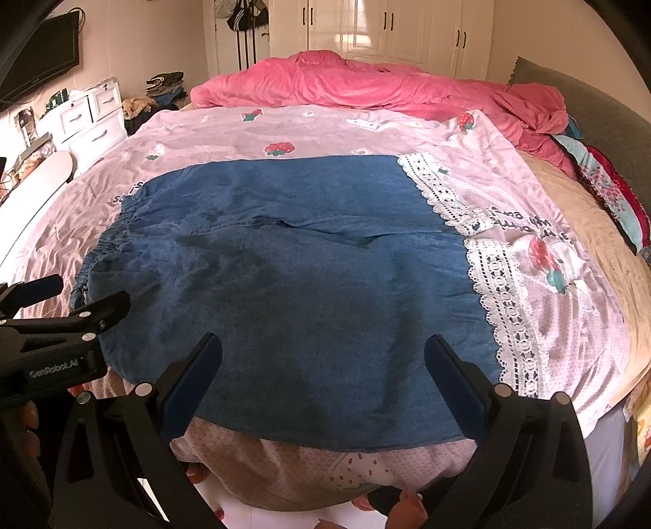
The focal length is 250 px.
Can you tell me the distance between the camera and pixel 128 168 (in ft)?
1.31

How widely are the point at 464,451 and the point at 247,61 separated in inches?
146.09

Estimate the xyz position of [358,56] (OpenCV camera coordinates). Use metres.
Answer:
(0.359, -2.173, 1.861)

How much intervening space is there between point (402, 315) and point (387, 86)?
2.643 feet

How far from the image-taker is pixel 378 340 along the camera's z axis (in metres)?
0.18

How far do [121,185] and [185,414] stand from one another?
508 millimetres

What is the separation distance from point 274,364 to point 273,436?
2.03 inches

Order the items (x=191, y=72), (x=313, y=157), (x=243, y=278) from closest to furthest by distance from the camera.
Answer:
(x=243, y=278)
(x=313, y=157)
(x=191, y=72)

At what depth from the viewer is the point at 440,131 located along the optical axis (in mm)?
528

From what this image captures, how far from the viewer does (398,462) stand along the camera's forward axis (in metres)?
0.13

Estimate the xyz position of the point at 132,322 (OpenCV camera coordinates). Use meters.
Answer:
(-0.172, 0.049, 0.173)

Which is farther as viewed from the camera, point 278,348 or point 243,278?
point 243,278

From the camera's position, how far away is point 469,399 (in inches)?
2.57

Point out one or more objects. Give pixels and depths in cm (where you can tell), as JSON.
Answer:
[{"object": "rumpled pink duvet", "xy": [366, 87], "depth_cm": 66.0}, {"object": "bed", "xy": [577, 212]}]

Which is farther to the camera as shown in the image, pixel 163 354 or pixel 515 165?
pixel 515 165

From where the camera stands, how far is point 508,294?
0.675ft

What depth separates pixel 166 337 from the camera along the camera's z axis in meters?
0.17

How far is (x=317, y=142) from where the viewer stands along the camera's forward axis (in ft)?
1.49
